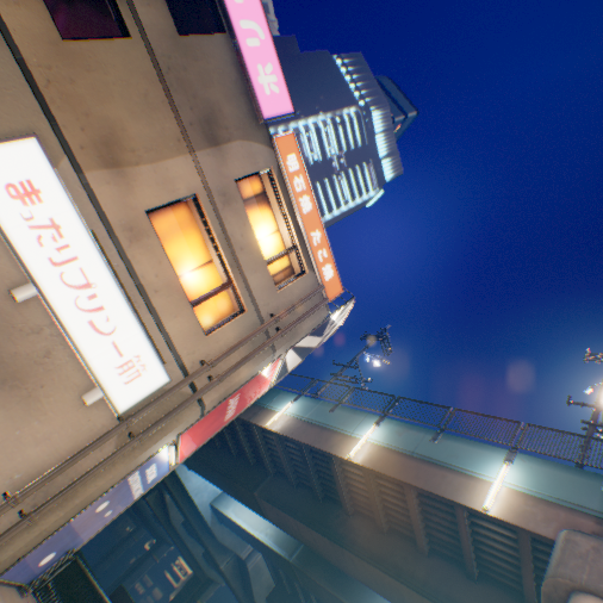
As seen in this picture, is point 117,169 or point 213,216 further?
point 213,216

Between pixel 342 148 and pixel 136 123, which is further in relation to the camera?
pixel 342 148

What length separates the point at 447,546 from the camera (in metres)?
12.5

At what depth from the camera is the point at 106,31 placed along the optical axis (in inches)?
397

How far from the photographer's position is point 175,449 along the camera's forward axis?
12.3 m

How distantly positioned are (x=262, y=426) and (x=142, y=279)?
10622mm

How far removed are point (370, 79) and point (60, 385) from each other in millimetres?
66959

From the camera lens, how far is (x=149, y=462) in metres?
10.5

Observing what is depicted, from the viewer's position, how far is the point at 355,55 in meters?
59.7

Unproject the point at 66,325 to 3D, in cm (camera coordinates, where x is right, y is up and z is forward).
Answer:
(-517, -56, 845)

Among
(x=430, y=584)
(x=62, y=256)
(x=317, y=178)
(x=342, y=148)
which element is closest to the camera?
(x=62, y=256)

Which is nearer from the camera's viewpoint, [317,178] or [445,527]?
[445,527]

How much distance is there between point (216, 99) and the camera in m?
11.3

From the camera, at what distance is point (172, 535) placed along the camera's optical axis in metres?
41.8

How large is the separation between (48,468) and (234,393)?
5.23 metres

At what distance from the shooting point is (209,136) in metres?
11.2

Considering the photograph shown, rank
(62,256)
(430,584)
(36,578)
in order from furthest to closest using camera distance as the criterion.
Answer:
(430,584) > (36,578) > (62,256)

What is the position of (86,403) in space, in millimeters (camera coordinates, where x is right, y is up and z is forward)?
(-4939, -2363, 8701)

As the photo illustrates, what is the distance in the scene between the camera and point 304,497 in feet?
57.3

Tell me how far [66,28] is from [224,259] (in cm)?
642

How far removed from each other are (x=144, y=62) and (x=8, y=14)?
2.69 metres

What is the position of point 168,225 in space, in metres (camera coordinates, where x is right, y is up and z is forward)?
(-3.73, 2.09, 10.92)

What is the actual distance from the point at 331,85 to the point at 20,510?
60.4 meters
